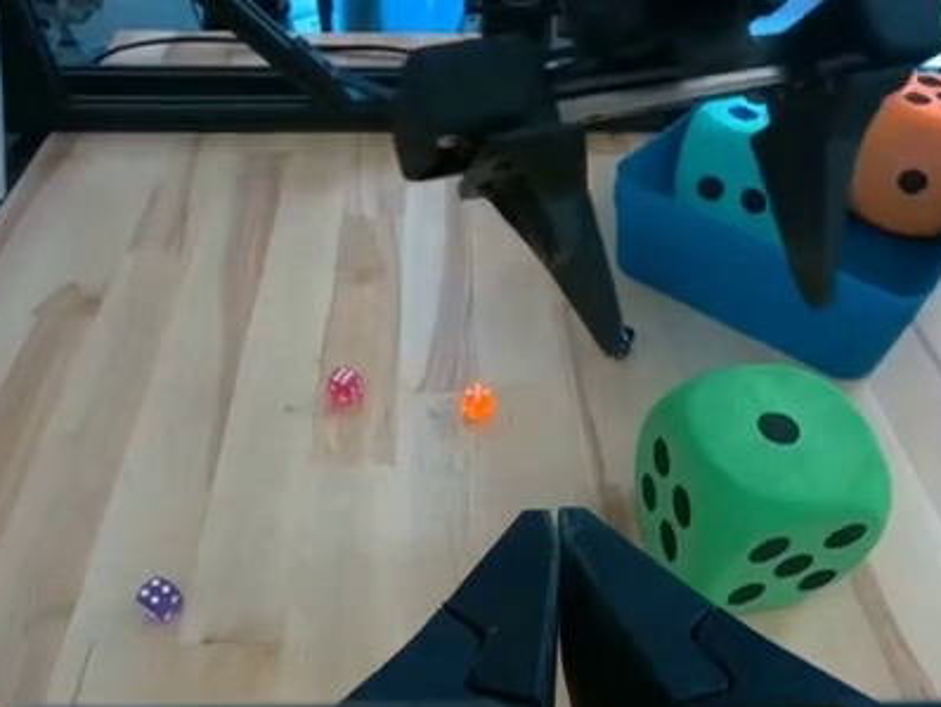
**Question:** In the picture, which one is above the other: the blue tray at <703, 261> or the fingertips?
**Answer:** The blue tray at <703, 261>.

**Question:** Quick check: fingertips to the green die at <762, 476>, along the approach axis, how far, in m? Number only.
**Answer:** 0.163

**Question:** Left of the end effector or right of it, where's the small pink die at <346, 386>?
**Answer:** left

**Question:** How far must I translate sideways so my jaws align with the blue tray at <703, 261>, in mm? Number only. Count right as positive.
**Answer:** 106

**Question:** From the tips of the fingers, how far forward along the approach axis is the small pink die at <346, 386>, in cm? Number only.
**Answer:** 29.0

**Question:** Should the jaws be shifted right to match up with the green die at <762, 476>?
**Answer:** Yes.

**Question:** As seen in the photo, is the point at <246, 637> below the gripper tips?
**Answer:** Yes.

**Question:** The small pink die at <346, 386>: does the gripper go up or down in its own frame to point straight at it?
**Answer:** down

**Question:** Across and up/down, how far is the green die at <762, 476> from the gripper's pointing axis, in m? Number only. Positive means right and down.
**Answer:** [0.087, 0.063]

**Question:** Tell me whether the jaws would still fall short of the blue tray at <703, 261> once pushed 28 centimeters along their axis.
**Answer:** Yes.

